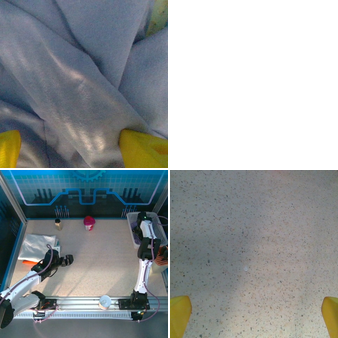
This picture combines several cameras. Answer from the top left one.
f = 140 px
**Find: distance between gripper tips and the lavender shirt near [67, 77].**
My estimate: 1.6 inches.

